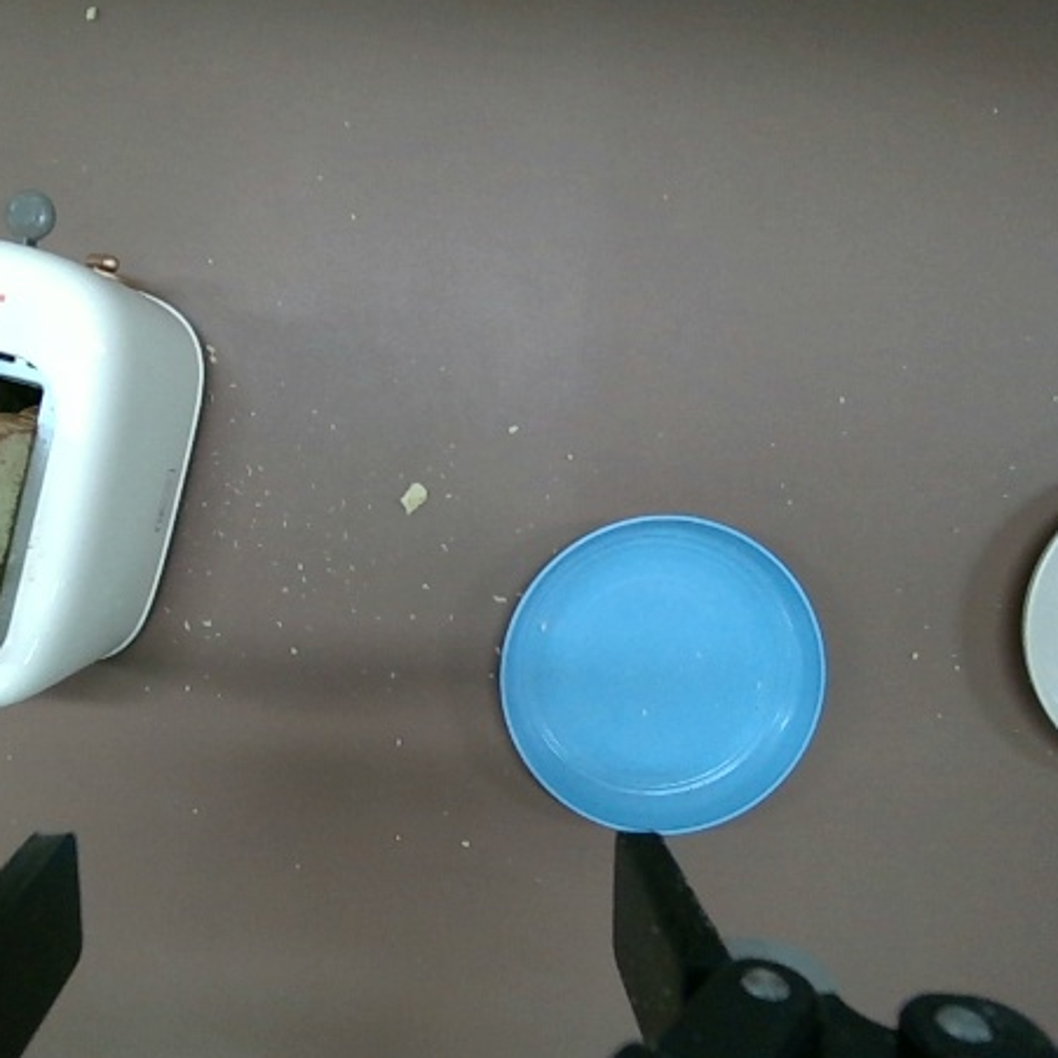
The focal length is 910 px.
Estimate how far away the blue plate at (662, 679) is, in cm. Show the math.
Real size ~ 19.8 cm
Edge pixels: (500, 674), (824, 674)
Size in the image = 824 - 500 = 324 px
Distance from the camera = focal length * real size / size in the image = 910 * 19.8 / 324 = 55.6 cm
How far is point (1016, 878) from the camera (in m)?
0.577
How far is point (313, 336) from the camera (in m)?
0.569
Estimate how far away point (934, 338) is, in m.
0.559
